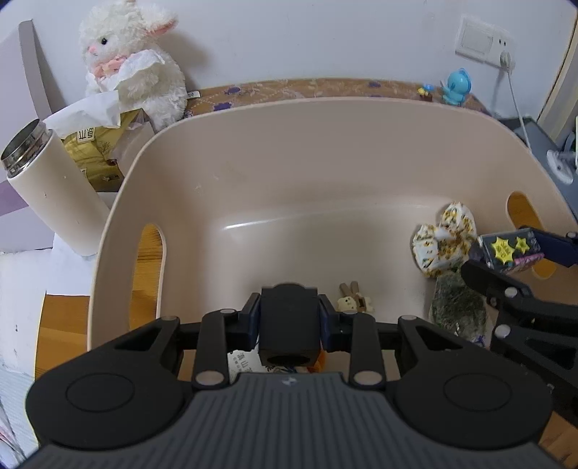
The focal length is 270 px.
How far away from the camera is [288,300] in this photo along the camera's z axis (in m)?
0.131

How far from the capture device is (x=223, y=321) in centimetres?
9.3

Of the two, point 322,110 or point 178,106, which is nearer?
point 322,110

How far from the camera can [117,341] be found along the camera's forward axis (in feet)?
0.233

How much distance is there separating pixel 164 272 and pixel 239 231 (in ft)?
0.307

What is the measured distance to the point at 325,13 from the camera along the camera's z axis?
1.053 ft

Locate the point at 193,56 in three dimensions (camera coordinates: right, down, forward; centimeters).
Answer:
(-16.5, -30.4, 36.1)

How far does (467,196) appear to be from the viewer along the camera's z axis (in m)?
0.231

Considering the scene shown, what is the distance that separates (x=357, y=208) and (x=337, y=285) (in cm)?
8.0

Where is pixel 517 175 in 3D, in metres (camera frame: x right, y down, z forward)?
(0.193, -0.052, 0.166)

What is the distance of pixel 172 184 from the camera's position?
183 mm

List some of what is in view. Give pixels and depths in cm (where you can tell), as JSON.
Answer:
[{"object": "yellow-patterned white packet", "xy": [443, 243], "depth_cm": 22.0}, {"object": "dark green packet", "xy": [457, 310], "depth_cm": 17.5}, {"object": "white plush lamb", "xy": [134, 61], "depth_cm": 25.0}, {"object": "cream flask", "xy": [51, 187]}, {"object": "tissue pack", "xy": [98, 144], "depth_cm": 25.4}, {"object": "black cube", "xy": [289, 324], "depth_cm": 12.1}]

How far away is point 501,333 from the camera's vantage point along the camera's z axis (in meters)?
0.081

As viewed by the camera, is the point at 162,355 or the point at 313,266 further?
the point at 313,266

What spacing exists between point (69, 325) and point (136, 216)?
18.3 cm

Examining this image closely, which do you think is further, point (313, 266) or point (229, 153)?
point (313, 266)

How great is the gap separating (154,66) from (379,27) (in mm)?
365

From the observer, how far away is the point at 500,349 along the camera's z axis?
0.080 m
